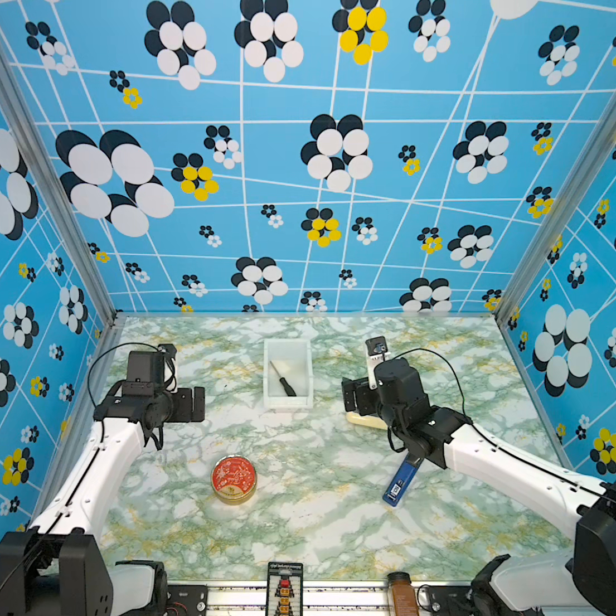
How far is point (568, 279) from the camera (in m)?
0.98
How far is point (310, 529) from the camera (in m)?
0.84
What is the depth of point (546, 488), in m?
0.47
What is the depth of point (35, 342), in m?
0.92
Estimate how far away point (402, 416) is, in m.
0.66
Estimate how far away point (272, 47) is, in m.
0.76
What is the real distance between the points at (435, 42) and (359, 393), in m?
0.66
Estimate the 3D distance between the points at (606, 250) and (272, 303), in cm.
80.9
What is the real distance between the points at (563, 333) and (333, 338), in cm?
56.7
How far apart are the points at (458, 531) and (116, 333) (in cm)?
101.5
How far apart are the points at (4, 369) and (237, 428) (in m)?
0.50
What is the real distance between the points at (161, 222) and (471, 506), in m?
0.97
